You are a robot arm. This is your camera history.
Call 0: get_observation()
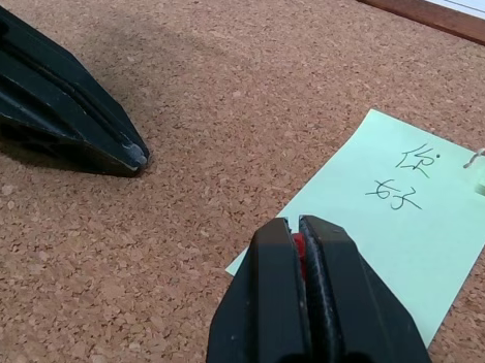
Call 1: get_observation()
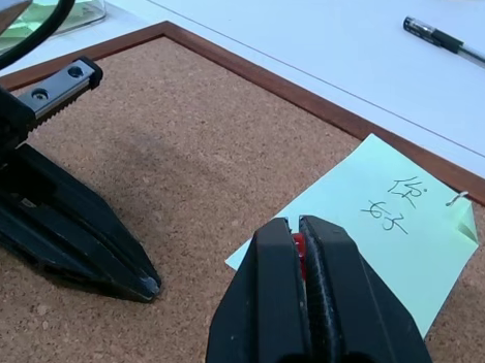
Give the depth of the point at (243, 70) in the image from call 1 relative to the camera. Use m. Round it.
0.28 m.

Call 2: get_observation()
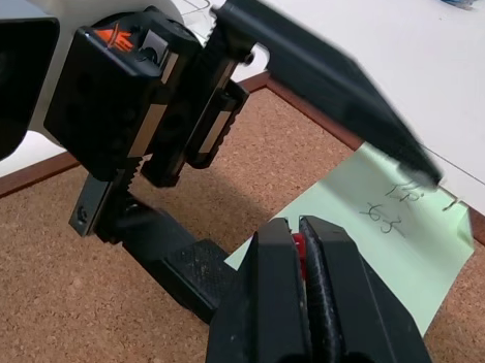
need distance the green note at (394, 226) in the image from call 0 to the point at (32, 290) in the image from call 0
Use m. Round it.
0.10 m.

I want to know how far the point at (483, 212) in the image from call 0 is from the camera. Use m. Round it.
0.11 m.

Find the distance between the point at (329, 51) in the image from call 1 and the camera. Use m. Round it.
0.35 m.

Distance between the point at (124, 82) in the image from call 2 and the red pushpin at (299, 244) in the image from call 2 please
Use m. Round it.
0.06 m.

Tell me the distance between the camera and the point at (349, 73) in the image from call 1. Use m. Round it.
0.32 m.

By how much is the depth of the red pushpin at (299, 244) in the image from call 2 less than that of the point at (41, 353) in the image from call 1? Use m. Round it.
0.06 m.

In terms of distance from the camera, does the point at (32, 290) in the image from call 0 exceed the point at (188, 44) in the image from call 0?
Nope.

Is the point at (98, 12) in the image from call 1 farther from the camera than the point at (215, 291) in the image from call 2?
Yep.

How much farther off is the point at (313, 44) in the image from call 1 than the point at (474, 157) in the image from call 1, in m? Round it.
0.11 m.

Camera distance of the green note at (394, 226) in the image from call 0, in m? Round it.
0.11 m.

